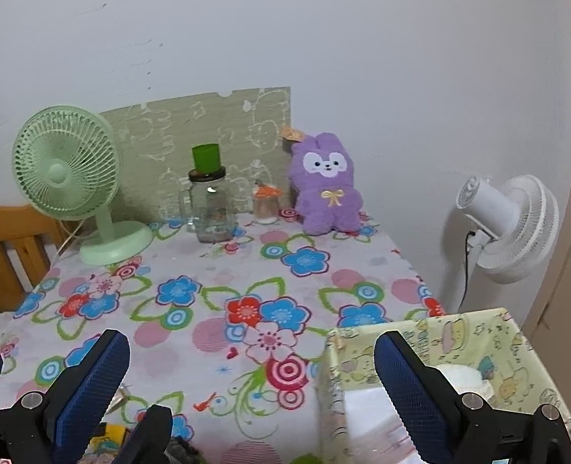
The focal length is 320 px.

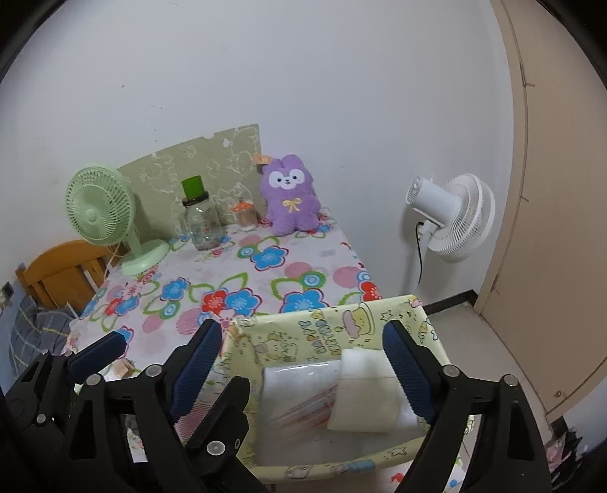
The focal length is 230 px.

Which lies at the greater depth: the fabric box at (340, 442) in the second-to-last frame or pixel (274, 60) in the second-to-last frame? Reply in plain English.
The more distant is pixel (274, 60) in the second-to-last frame.
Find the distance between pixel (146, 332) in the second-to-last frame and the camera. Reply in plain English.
Looks like 388 millimeters.
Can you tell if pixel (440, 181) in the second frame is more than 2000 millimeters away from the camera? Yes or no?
no
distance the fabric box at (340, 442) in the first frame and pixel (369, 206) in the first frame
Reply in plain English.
My estimate is 666 millimeters.
